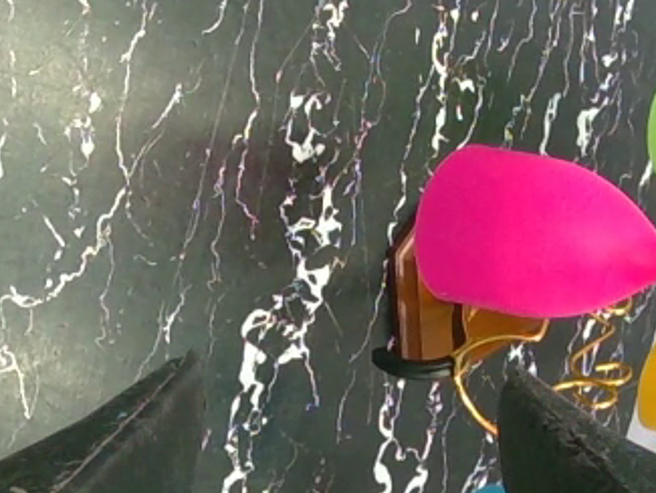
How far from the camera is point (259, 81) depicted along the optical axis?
453mm

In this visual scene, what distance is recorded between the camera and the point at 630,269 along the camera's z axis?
0.34 metres

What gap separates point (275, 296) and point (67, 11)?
200 mm

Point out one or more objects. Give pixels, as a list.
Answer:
- pink glass (533, 235)

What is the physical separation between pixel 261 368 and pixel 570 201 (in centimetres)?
22.6

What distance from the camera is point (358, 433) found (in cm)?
56.0

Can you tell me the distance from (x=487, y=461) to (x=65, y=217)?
434 mm

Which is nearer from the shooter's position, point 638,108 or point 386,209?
point 386,209

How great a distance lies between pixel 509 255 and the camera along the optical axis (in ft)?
1.20

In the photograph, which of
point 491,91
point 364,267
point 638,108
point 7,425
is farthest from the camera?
point 638,108

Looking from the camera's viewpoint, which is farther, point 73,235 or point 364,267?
point 364,267

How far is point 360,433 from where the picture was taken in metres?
0.56

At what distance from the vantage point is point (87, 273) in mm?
408

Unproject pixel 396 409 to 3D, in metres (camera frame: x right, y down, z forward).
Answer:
(0.051, 0.121, 0.582)

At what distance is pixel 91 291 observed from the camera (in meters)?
0.41

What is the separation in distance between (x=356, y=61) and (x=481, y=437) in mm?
341

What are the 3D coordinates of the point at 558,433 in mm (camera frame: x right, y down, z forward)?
(31, 25, 104)

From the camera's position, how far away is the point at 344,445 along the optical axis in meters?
0.55
